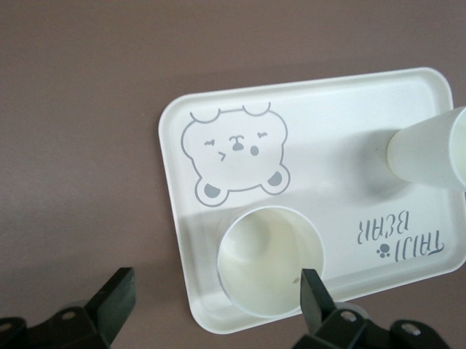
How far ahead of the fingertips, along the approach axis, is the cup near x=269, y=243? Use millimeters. 110 millimeters in the pointing direction.
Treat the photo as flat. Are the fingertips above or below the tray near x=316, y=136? In the photo, the fingertips are below the tray near x=316, y=136.
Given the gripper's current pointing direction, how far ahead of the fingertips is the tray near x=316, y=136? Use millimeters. About 129 millimeters along the axis.
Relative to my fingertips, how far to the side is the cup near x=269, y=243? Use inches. Close to 1.7 inches right.
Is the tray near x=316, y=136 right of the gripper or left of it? Right.
